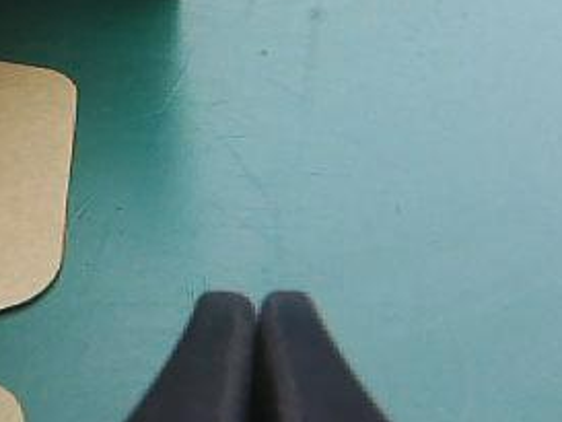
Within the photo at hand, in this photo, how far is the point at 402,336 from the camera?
34.0 centimetres

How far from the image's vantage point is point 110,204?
0.371m

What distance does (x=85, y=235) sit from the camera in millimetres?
361

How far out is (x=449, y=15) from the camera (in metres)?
0.458

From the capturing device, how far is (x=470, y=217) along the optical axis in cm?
37.6

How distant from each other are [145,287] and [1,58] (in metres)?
0.139

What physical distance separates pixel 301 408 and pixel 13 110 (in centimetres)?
33.1

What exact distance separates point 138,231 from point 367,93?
0.118m

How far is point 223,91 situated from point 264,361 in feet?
1.052

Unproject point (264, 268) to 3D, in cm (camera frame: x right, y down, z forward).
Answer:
(-0.6, 2.0, 35.5)

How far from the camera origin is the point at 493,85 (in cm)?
42.6

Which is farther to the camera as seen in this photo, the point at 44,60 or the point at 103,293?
the point at 44,60

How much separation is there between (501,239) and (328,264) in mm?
64

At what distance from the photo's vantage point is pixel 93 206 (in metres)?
0.370

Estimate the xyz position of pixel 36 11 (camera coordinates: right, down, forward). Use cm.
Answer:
(-11.0, -8.9, 44.7)

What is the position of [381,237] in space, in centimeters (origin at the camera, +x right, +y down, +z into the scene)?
(3.6, 0.9, 36.7)

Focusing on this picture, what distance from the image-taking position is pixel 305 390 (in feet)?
0.317

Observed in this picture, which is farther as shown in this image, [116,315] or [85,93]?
[85,93]

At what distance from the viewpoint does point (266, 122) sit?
1.328ft

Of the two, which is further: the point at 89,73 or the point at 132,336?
the point at 89,73
